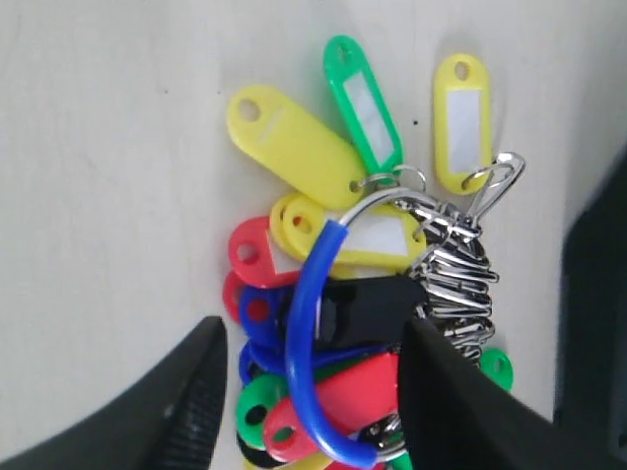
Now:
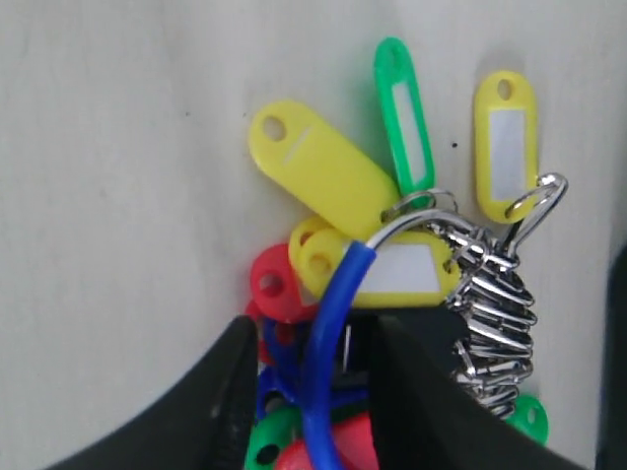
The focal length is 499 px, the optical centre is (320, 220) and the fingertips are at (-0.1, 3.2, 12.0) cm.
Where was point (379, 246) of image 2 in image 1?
[351, 222]
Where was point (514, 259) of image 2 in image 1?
[477, 229]
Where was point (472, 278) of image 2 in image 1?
[435, 250]
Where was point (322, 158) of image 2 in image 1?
[293, 137]
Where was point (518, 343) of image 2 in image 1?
[478, 303]
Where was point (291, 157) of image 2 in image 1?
[266, 136]
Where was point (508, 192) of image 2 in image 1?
[465, 166]
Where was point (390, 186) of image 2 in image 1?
[357, 162]
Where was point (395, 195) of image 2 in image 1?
[362, 170]
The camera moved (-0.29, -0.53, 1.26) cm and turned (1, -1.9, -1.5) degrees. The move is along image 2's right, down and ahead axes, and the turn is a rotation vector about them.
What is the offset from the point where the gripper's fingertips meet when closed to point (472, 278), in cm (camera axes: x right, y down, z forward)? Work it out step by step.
In image 1: (435, 250)
Lens distortion: small
Without the rotation = (435, 250) rotated by (-1, 1.9, 1.5) degrees = (452, 262)
Shift in x = 452 - 472 = -20 px
Pixels from centre = 452 - 320 = 132 px
Depth = (focal length · move right - pixels from centre · move ahead) / shift = (499 · (-0.29) - 132 · 1.26) / (-20) = (-144.71 - 166.32) / (-20) = -311.03 / (-20) = 15.6 cm
Right of the camera = (x - centre x) · depth / focal length = (472 - 320) · 15.6 / 499 = 4.8 cm
Down from the camera = (y - centre y) · depth / focal length = (278 - 220) · 15.6 / 499 = 1.8 cm
Offset = (right, down, depth) - fingertips = (4.8, 1.8, 15.6) - (-0.1, 3.2, 12.0) = (4.9, -1.4, 3.6) cm
Between the fingers? no
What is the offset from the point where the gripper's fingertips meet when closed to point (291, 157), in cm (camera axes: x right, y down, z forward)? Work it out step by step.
In image 1: (266, 136)
Lens distortion: small
Without the rotation = (266, 136) rotated by (-1, 1.9, 1.5) degrees = (285, 144)
Shift in y = 144 - 157 = -13 px
Pixels from centre = 144 - 220 = -76 px
Depth = (focal length · move down - pixels from centre · move ahead) / shift = (499 · (-0.53) - (-76) · 1.26) / (-13) = (-264.47 - (-95.76)) / (-13) = -168.71 / (-13) = 13.0 cm
Right of the camera = (x - centre x) · depth / focal length = (291 - 320) · 13.0 / 499 = -0.8 cm
Down from the camera = (y - centre y) · depth / focal length = (157 - 220) · 13.0 / 499 = -1.6 cm
Offset = (right, down, depth) - fingertips = (-0.8, -1.6, 13.0) - (-0.1, 3.2, 12.0) = (-0.7, -4.8, 1.0) cm
Between the fingers? no
